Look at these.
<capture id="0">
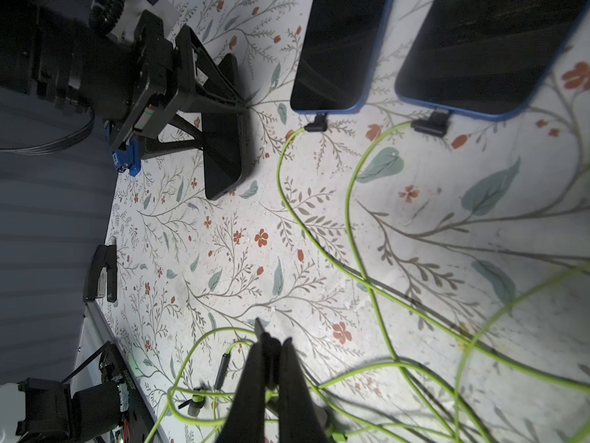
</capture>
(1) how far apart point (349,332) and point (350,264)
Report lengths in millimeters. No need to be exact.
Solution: about 44 mm
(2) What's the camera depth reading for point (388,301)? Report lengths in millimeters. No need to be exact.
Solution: about 167 mm
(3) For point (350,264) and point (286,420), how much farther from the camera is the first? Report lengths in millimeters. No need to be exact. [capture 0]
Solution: about 122 mm
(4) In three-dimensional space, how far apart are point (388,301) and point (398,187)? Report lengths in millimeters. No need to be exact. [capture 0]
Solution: about 70 mm
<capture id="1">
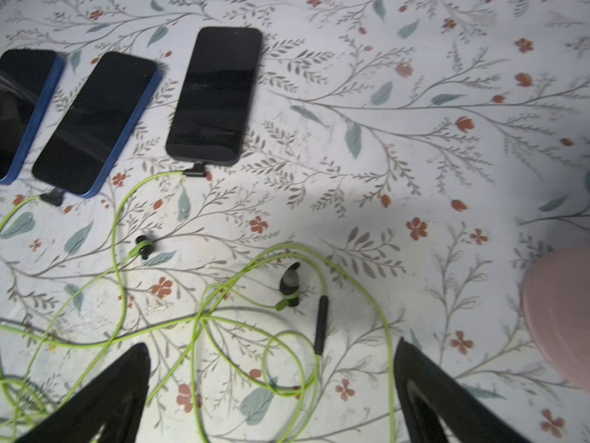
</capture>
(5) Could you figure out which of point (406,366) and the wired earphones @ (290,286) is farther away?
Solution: the wired earphones @ (290,286)
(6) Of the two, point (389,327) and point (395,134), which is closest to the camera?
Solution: point (389,327)
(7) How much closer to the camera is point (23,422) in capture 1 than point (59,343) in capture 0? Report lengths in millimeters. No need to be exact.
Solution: 361 mm
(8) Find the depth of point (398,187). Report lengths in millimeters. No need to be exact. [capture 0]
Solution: about 171 mm
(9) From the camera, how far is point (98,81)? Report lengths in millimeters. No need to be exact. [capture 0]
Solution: about 163 mm
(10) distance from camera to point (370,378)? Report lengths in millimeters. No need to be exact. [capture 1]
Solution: about 178 mm
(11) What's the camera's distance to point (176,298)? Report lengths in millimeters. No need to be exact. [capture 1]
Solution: about 190 mm
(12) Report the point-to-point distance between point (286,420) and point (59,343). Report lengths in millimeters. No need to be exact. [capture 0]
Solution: about 741 mm
